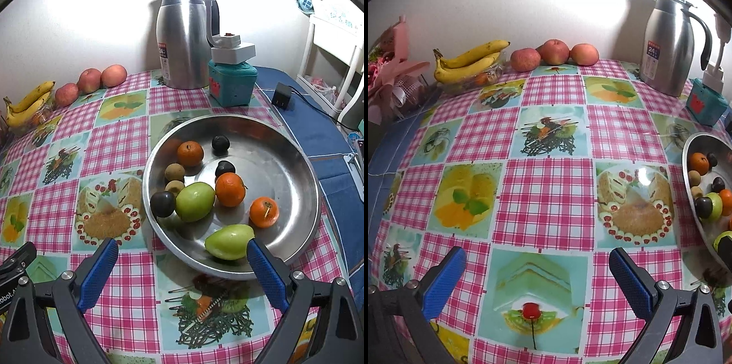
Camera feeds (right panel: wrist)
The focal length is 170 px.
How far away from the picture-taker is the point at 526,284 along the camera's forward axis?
163 mm

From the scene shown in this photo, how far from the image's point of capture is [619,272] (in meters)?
0.09

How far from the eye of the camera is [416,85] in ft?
1.06

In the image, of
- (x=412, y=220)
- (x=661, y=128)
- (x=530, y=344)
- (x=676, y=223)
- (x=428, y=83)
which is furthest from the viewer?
(x=428, y=83)

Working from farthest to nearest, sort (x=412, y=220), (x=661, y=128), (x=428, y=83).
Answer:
(x=428, y=83) > (x=661, y=128) > (x=412, y=220)

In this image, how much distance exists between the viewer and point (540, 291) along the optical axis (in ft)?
0.52

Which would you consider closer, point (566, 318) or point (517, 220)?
point (566, 318)

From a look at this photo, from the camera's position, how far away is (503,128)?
0.929 ft

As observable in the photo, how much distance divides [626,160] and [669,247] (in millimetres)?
132

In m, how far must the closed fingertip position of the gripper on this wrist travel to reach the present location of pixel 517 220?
0.08

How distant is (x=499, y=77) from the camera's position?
373 mm

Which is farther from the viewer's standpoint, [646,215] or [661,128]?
[661,128]

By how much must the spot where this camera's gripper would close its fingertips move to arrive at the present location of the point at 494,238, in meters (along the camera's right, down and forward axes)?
(-0.057, 0.022, 0.069)

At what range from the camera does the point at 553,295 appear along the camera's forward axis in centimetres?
15.5

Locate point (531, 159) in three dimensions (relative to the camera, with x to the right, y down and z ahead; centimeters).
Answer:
(-2.6, -3.2, 24.5)

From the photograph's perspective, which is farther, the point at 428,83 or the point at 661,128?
the point at 428,83

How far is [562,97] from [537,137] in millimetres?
113

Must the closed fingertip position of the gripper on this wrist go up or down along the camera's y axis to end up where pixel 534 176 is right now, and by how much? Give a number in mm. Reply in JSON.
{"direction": "up", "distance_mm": 53}

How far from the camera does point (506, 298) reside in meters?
0.15

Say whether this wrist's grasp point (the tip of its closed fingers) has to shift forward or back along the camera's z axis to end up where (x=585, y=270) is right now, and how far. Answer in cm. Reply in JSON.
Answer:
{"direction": "forward", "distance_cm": 4.1}

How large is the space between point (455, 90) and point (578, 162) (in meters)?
0.39

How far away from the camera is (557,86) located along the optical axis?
32.4 centimetres

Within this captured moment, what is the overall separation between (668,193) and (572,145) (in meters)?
0.16

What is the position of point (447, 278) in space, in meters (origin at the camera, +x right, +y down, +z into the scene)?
(-0.055, 0.051, 0.069)

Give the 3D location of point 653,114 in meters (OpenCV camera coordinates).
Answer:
(0.198, -0.131, 0.268)

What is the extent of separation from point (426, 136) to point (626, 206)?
42.1cm

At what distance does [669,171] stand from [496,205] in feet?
0.84
